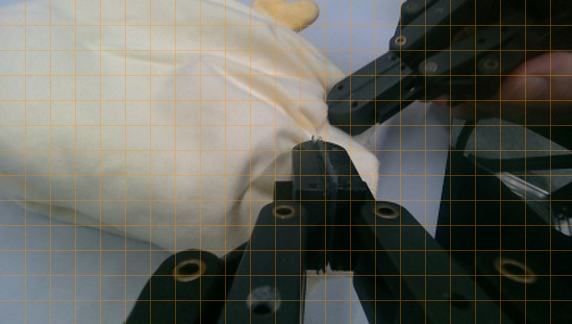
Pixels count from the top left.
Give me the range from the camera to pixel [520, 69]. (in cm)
12.0
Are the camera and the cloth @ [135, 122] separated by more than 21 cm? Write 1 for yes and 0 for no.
0
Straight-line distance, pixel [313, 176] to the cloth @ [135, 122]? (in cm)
6.2
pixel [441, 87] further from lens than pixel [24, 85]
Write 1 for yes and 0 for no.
1
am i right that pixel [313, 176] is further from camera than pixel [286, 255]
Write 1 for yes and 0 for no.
1
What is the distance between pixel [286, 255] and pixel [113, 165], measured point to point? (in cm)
6.7
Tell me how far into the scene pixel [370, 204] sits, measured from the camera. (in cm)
7.7
